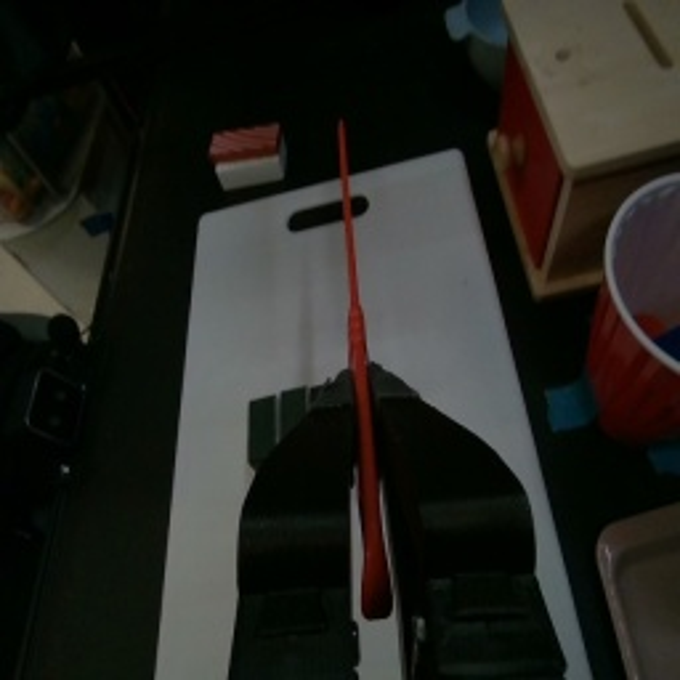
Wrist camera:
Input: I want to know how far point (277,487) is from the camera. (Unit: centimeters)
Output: Approx. 7.9 cm.
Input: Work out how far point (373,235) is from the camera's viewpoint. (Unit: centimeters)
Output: Approx. 39.7 cm.
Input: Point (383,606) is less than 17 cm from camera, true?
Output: Yes.
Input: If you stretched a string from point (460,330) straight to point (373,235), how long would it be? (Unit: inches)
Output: Approx. 4.5 in.
